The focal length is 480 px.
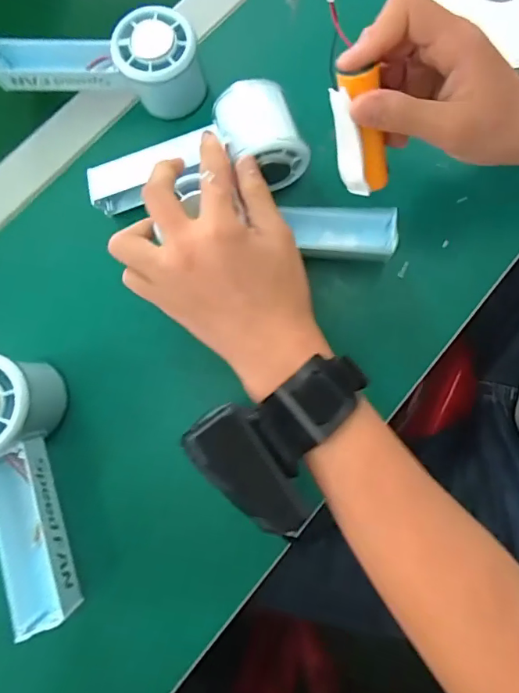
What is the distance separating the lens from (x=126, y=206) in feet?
1.13

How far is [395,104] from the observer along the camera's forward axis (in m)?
0.22

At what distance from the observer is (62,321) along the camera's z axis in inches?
14.38

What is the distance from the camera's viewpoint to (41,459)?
0.32 m

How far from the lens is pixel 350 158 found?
0.25 meters

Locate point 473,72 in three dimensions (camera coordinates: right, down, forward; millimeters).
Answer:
(109, -140, 215)

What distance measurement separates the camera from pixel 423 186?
1.072ft

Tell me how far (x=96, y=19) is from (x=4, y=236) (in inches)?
38.06

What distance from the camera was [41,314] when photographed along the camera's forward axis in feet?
1.19

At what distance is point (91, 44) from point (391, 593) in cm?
38.7

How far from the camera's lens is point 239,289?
259mm

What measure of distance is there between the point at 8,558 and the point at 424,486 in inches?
9.25

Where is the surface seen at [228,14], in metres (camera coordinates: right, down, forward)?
(-0.026, -0.277, 0.353)

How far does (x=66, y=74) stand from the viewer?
32.9 centimetres

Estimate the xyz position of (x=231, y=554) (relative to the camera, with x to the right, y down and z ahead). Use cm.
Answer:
(-1.7, 13.4, 36.9)

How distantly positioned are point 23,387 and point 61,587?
11.2 cm
